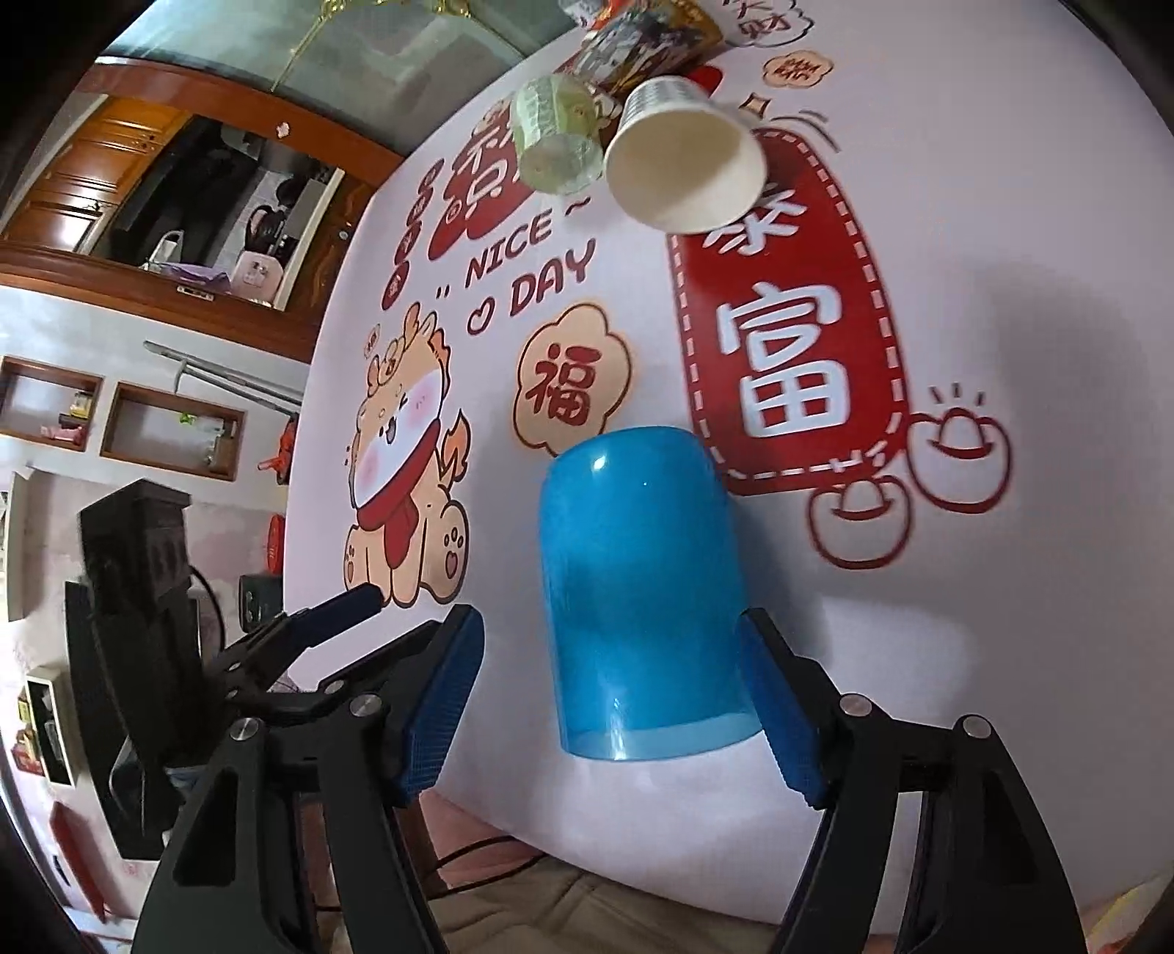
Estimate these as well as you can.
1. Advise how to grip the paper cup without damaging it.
Squeeze its sides gently to avoid crushing it
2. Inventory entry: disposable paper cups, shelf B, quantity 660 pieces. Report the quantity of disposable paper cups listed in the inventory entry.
660 pieces
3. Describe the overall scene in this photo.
A black gripper with blue pads reaches toward a blue cup on a white tablecloth printed with red Chinese characters and a cartoon animal. A paper cup, a pale green clear cup and some shiny packaging sit farther back on the table. Beyond it is a room with wall niches, a wood-framed opening to a kitchen, and another black gripper off to the left.
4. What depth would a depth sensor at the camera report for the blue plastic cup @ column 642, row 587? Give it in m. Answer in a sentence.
Looking through the camera, the blue plastic cup @ column 642, row 587 is about 0.123 m away.
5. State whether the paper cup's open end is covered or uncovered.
Uncovered
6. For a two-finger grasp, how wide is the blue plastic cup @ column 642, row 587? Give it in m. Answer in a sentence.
In reality, the blue plastic cup @ column 642, row 587 is 0.063 m wide.
